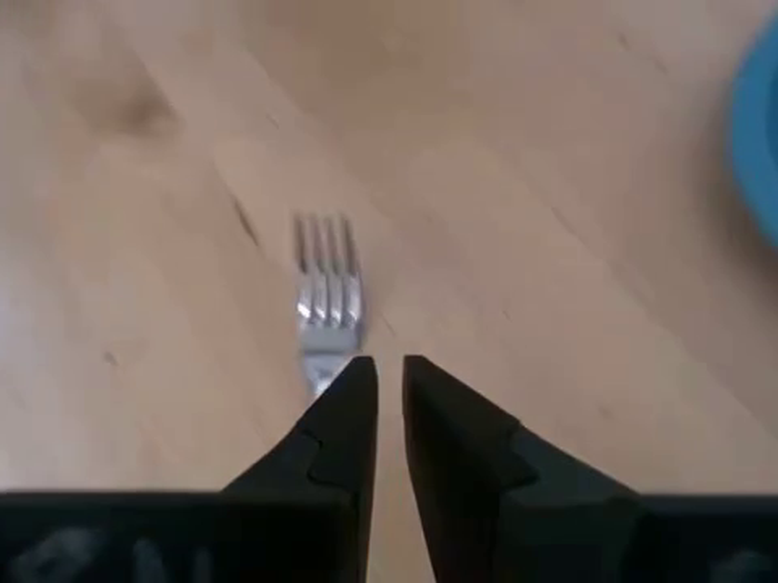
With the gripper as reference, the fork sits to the left.
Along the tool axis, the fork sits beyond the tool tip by 4.1 in.
